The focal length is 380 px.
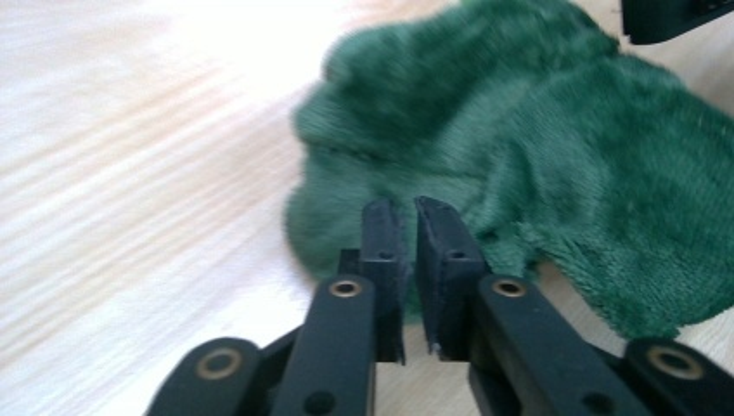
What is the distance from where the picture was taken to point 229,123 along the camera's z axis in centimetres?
18.0

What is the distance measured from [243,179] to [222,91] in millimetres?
54

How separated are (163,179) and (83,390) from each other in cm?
8.3

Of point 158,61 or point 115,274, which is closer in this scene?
point 115,274

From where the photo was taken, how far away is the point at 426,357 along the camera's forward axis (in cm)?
14.1

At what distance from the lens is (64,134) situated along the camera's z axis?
168 mm

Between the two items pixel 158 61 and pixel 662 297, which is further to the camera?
pixel 158 61

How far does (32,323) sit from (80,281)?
0.02 meters

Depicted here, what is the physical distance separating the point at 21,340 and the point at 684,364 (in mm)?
183

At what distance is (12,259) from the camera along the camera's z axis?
0.14 m

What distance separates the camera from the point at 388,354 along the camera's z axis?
77 millimetres

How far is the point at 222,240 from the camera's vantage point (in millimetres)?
153

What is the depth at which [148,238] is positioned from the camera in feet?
0.49

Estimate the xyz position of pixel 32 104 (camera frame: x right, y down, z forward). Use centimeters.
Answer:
(-15.6, -4.8, 17.3)

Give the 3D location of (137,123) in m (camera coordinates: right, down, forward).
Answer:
(-0.107, -0.039, 0.174)

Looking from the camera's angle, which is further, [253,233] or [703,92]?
[703,92]

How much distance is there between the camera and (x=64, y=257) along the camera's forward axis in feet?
0.47

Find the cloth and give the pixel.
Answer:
(556, 165)
